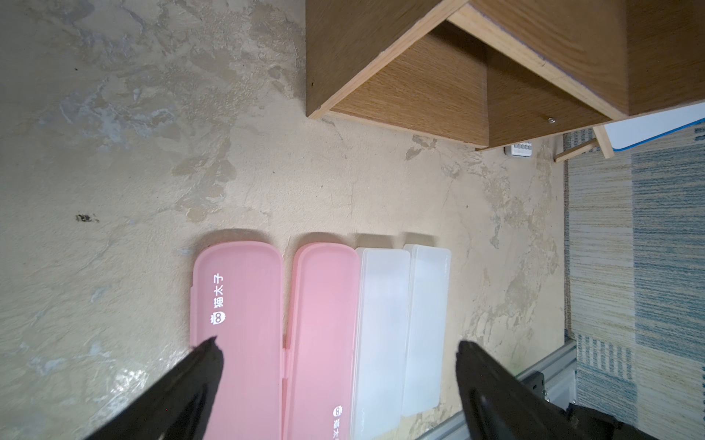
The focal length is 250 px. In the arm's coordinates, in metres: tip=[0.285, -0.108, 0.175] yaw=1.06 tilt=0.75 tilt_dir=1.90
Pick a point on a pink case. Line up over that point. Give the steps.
Pink case: pixel (236, 290)
Where the gripper would land: (257, 285)
Offset right in the picture ≈ -0.017 m
Offset up in the picture ≈ -0.003 m
Picture right, in the arm's axes = (cos(yaw), sin(yaw)) = (cos(1.06), sin(1.06)) = (0.489, 0.872)
Picture up, in the arm's axes = (-sin(yaw), cos(yaw)) = (-0.872, 0.489)
Move = offset right × picture right + offset up × picture up = -0.017 × (0.489, 0.872) + (-0.003) × (-0.872, 0.489) = (-0.006, -0.016) m
New position = tip + move = (0.285, -0.108) + (-0.006, -0.016) = (0.279, -0.124) m
Distance to move = √((-0.006)² + (-0.016)²) = 0.017 m
Lined up before the move (within 0.02 m)? 0.017 < 0.02, so yes
